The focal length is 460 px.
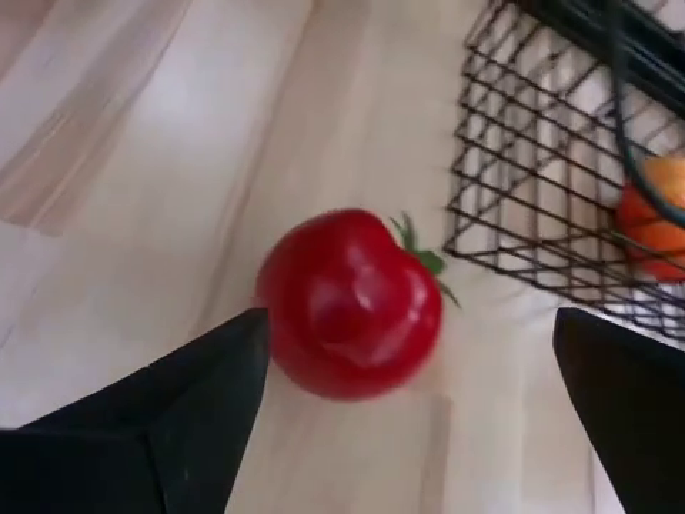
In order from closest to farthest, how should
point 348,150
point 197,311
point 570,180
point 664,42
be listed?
point 197,311 < point 348,150 < point 570,180 < point 664,42

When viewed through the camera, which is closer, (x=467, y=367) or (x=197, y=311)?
(x=197, y=311)

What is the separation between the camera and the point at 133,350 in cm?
17.4

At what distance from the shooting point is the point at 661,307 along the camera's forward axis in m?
0.302

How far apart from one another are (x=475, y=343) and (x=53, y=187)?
19.6 centimetres

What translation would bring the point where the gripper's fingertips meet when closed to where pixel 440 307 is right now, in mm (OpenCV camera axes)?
(14, 0, 50)

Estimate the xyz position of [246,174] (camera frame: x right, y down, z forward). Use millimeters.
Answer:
(-43, -37, 213)

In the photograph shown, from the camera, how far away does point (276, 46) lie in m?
0.241

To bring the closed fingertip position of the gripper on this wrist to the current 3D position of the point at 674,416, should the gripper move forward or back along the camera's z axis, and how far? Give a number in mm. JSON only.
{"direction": "back", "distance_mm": 41}

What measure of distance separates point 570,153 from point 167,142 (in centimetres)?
25.9

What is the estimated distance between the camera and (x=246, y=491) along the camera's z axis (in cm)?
17.4

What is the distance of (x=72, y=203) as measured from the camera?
7.14 inches

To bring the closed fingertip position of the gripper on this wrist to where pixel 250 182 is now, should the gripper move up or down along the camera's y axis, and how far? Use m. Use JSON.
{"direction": "up", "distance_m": 0.051}

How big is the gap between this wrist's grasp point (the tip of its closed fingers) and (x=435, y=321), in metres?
0.048

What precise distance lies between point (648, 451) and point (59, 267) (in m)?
0.184

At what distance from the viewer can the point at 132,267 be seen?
0.599 ft

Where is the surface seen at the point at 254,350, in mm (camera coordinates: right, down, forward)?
(-18, 19, 96)

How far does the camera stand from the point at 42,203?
177 mm

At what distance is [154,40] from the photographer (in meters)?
0.215

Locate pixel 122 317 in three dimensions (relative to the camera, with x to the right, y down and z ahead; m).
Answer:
(-0.080, 0.022, 0.176)

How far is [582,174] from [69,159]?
30.0cm

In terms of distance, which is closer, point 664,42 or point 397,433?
point 397,433

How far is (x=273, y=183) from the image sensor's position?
216mm

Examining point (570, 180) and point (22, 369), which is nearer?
point (22, 369)

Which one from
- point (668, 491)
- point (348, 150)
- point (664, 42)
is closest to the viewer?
point (668, 491)

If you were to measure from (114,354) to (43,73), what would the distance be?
0.378 ft

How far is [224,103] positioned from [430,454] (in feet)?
0.609
